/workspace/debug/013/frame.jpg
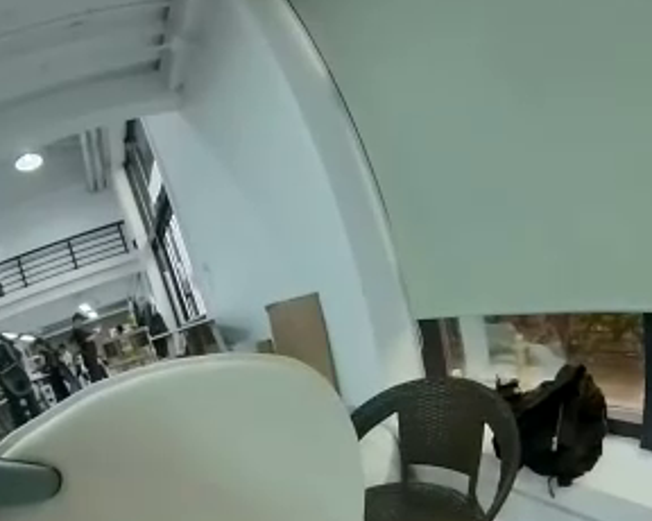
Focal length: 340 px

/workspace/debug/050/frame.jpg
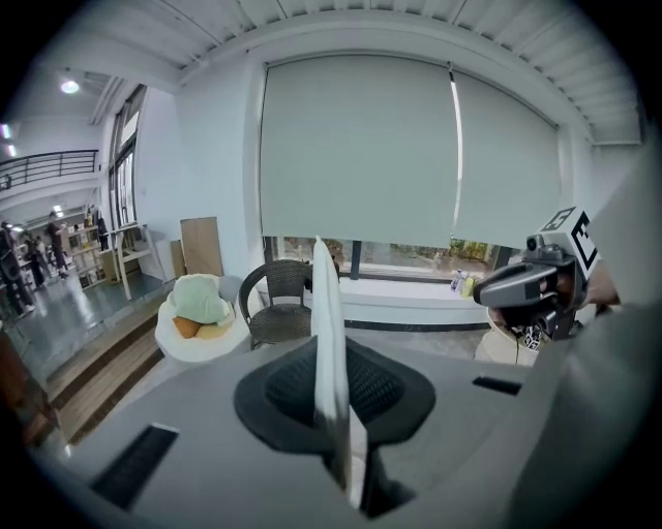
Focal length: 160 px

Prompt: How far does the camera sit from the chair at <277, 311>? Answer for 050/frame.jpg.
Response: 70.8cm

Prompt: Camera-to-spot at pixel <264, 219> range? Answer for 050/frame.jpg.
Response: 98.6cm

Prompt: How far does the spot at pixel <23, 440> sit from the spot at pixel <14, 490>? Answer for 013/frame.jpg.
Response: 3.8cm

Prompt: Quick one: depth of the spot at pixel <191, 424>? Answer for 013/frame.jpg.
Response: 21.7cm

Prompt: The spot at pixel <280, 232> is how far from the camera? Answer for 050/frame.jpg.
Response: 98.0cm

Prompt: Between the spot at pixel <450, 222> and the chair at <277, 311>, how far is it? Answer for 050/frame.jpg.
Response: 106.4cm

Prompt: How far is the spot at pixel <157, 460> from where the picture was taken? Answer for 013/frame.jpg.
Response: 19.6cm

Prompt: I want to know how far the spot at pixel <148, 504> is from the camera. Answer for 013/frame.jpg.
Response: 18.2cm

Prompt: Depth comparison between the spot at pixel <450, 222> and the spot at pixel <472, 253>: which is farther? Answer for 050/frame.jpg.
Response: The spot at pixel <472, 253>

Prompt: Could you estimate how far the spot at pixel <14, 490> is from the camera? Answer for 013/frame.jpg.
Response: 11.7cm

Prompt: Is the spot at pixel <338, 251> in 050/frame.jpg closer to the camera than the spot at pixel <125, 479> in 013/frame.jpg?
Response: Nope

